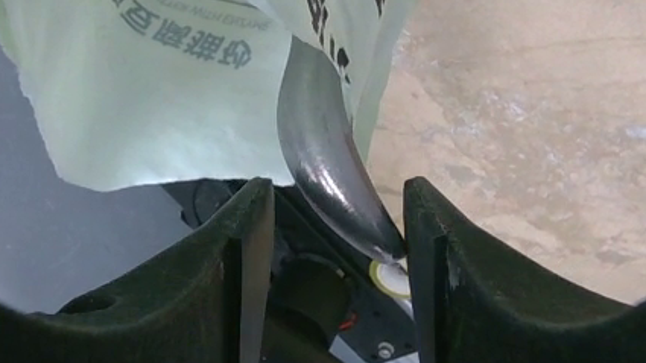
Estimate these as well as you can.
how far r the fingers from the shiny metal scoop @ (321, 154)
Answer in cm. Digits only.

1.8

